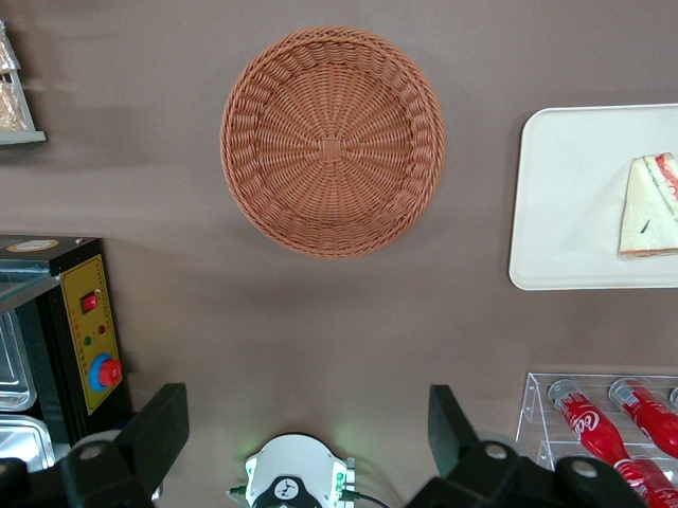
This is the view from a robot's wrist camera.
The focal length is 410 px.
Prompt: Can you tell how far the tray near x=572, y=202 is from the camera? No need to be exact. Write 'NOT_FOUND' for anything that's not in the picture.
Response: The tray near x=572, y=202 sits about 59 cm away.

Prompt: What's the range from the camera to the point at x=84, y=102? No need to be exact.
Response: Depth: 58 cm.

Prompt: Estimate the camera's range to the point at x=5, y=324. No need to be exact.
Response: Its depth is about 55 cm.

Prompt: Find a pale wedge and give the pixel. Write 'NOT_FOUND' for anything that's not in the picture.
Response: x=648, y=206

